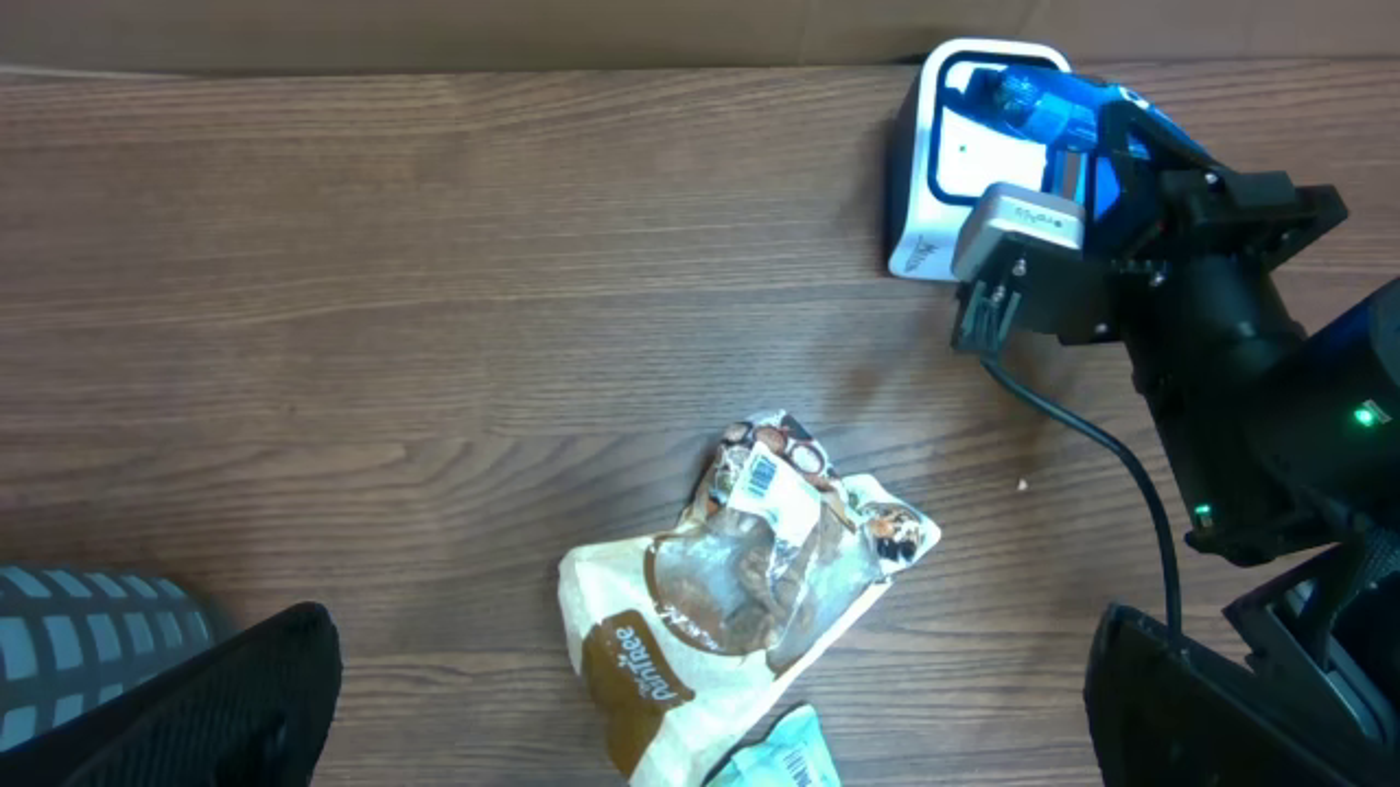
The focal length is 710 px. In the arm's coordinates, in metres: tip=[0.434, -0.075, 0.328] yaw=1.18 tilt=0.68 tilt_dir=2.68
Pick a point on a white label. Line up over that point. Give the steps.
White label: pixel (771, 495)
Where the gripper would land: (666, 582)
Gap right in the picture ≈ 0.055 m
Gap up in the picture ≈ 0.047 m
Picture right, in the arm's axes = (cos(yaw), sin(yaw)) = (cos(1.18), sin(1.18)) = (0.381, 0.925)
Picture up, in the arm's axes = (-sin(yaw), cos(yaw)) = (-0.925, 0.381)
Move = gap right × picture right + gap up × picture up = 0.055 × (0.381, 0.925) + 0.047 × (-0.925, 0.381) = (-0.023, 0.069) m
New position = tip + move = (0.434, -0.075) + (-0.023, 0.069) = (0.411, -0.006) m
Distance to move = √((-0.023)² + 0.069²) = 0.073 m
Lined up before moving (within 0.02 m)? 0.073 ≥ 0.02, so no
